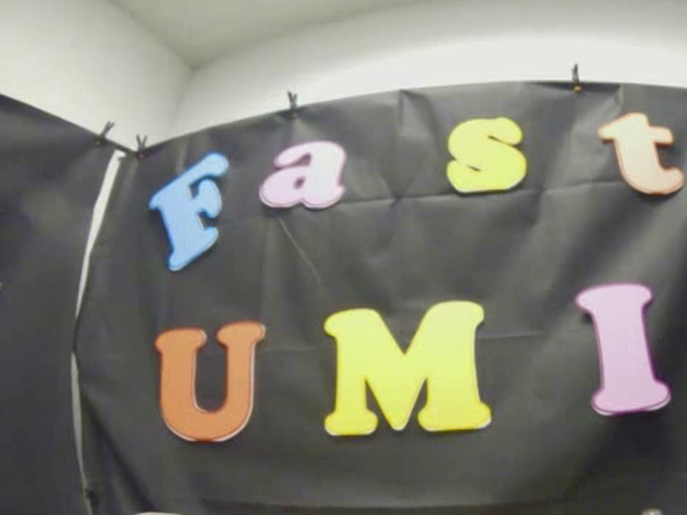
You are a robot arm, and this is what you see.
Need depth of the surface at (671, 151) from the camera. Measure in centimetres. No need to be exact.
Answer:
The depth is 99 cm.
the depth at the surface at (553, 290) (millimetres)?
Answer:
Estimated at 932 mm.
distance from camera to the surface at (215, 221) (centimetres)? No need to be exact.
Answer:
I'd estimate 131 cm.
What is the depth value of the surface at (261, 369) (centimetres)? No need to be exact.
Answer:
I'd estimate 106 cm.
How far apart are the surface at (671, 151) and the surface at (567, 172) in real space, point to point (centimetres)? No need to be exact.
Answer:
That's roughly 30 cm.
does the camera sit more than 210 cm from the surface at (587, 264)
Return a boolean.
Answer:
false
